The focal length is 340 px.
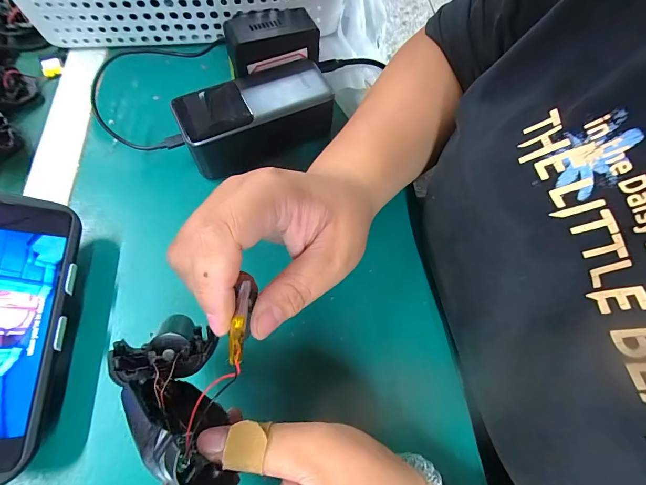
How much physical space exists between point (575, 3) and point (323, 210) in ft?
0.528

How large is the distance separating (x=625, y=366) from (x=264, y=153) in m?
0.269

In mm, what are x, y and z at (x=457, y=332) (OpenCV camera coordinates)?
(95, 63, 239)

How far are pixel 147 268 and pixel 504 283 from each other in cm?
26.0

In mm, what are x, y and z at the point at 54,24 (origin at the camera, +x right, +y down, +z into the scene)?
(-267, -216, 337)

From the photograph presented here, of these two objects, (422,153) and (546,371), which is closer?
(546,371)

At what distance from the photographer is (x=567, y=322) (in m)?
0.162

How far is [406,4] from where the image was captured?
179.2 centimetres

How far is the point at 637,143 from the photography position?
5.85 inches

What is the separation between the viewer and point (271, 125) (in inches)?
10.99

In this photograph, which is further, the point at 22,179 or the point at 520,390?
the point at 22,179

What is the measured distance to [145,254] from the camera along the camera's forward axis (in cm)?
28.0

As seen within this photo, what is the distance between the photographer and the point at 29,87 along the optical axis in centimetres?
34.3

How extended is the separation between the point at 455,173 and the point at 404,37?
1.719m

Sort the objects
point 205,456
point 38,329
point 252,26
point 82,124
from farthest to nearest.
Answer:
point 82,124 → point 252,26 → point 38,329 → point 205,456

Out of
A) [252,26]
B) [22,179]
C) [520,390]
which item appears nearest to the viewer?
[520,390]

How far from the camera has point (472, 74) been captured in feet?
0.830

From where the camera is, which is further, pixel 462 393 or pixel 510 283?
pixel 462 393

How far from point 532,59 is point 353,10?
0.870ft

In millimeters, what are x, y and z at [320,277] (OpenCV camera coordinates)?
(-1, 17, 161)

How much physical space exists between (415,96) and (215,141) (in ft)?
0.527

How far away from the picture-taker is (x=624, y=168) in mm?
152

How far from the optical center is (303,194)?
15.6 centimetres
